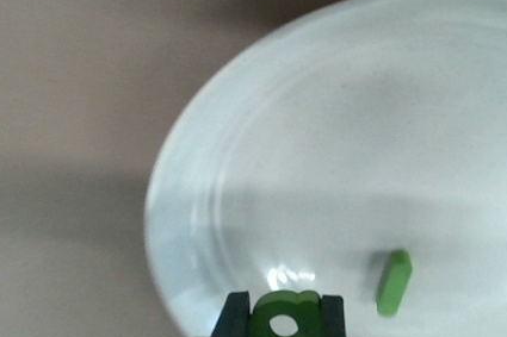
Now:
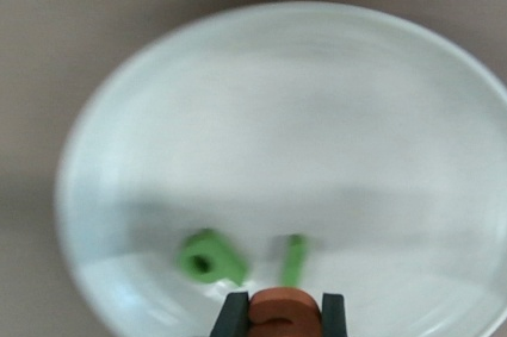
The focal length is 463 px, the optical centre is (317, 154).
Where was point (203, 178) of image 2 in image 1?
[298, 185]
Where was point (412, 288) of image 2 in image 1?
out of view
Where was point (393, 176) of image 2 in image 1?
out of view
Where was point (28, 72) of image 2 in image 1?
[108, 64]
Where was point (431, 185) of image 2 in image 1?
out of view
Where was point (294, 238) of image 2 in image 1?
[395, 256]
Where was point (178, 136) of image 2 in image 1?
[274, 139]
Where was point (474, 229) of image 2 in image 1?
out of view
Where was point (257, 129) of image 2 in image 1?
[365, 132]
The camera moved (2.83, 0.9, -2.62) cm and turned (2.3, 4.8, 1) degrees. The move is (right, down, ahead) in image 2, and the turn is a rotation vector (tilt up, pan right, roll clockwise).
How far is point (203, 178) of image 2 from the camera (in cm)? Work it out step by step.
Same point in image 1: (298, 185)
Lens distortion: small
Corrected for the turn = (298, 185) rotated by (-2.3, -4.8, -1) degrees = (259, 205)
Shift in x = 259 - 203 = 56 px
Pixels from centre = 259 - 317 = -58 px
Depth = (focal length * move right - pixels from centre * move ahead) / shift = (463 * 2.83 - (-58) * (-2.62)) / 56 = (1310.29 - 151.96) / 56 = 1158.33 / 56 = 20.7 cm
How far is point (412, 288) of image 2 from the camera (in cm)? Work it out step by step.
Same point in image 1: out of view, so can't triangulate
Depth by eye ~ 22.8 cm
